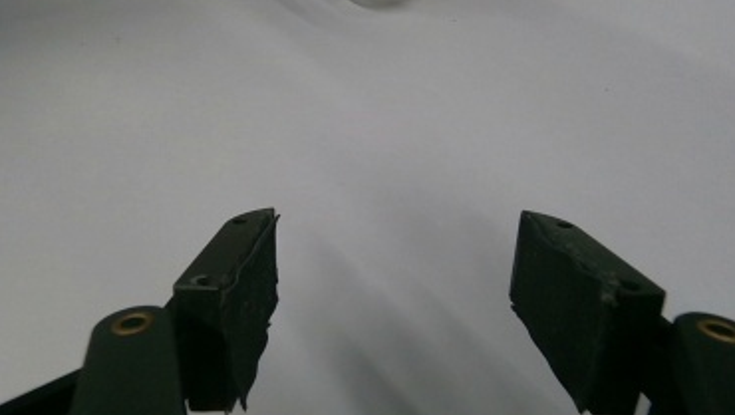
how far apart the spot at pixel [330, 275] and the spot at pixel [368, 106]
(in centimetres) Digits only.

8

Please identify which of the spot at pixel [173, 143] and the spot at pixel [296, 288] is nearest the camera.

spot at pixel [296, 288]

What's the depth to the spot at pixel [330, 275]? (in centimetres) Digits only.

14

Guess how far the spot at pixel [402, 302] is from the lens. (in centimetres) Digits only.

14

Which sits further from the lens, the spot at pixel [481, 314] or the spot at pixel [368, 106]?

spot at pixel [368, 106]

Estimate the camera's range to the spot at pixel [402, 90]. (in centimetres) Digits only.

19

